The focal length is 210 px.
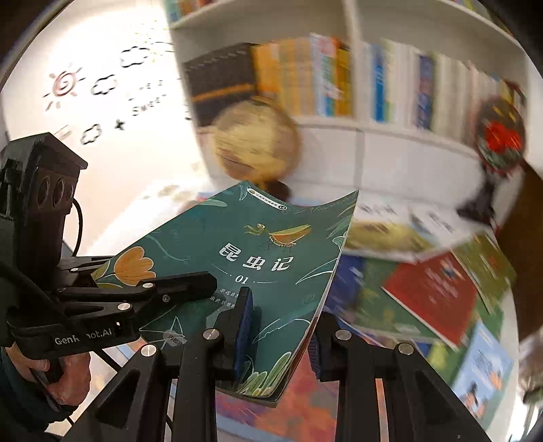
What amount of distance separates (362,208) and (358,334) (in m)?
0.29

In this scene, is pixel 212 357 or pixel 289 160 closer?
pixel 212 357

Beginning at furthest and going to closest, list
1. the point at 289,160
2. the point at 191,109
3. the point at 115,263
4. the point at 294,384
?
the point at 191,109 → the point at 289,160 → the point at 294,384 → the point at 115,263

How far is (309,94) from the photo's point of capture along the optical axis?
0.43 meters

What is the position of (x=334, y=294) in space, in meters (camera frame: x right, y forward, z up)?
(0.094, 0.308, -0.084)

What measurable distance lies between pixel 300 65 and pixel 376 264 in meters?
0.48

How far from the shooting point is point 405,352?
6.1 cm

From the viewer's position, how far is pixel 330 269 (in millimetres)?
133

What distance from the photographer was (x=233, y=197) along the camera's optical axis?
9.07 inches

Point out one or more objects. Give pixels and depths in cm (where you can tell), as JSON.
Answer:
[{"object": "stand", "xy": [499, 142]}, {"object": "red book", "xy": [434, 292], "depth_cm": 25.6}, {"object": "bookshelf", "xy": [354, 68]}]

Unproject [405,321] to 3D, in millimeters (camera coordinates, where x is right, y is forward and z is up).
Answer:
(187, 240, -116)

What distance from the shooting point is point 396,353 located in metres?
0.06

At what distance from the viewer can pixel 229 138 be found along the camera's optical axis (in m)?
0.35

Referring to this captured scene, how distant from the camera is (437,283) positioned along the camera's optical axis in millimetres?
267

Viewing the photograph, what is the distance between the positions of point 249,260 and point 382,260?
259 mm

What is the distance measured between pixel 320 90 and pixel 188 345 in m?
0.55

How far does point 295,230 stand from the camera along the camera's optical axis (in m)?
0.19

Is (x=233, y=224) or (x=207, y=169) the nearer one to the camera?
(x=233, y=224)
